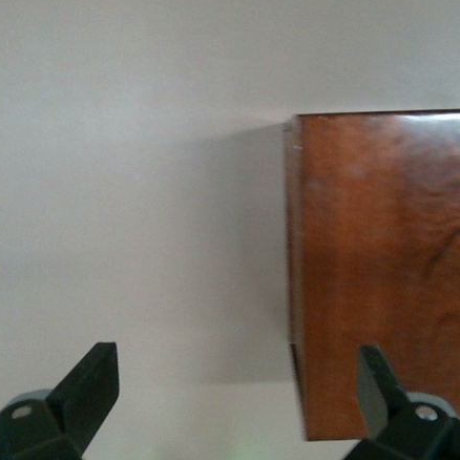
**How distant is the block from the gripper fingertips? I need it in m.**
About 0.292 meters straight-line.

